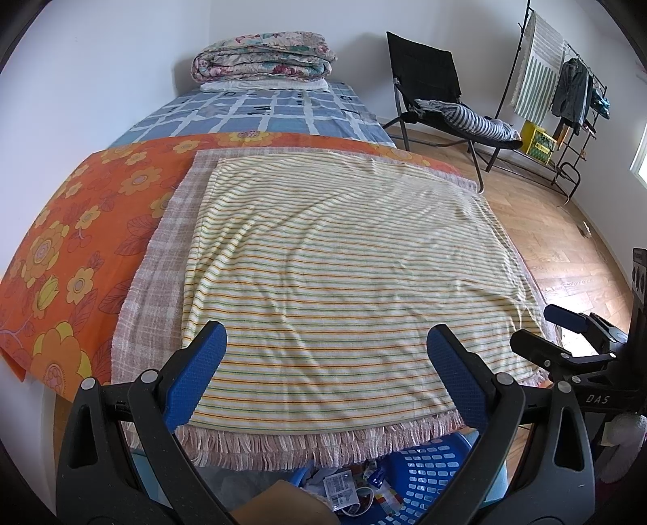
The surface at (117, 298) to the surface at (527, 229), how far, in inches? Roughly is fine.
approx 67 inches
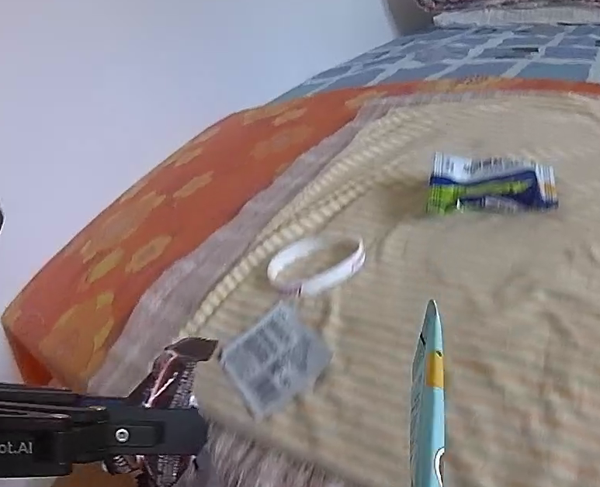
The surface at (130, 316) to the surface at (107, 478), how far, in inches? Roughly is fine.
approx 20 inches
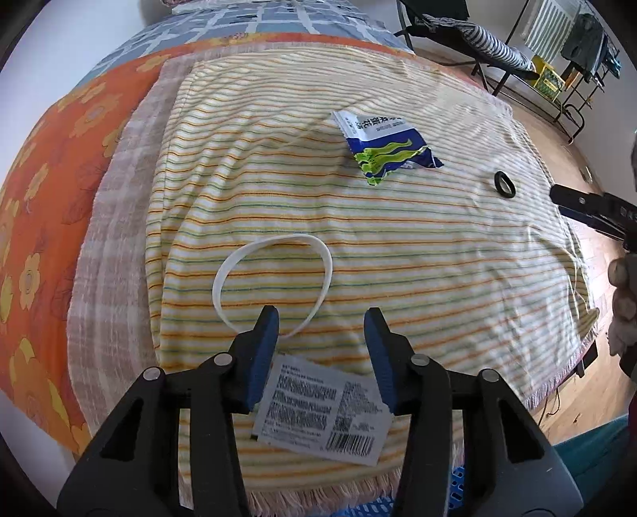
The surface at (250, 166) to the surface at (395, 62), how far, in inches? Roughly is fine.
approx 12 inches
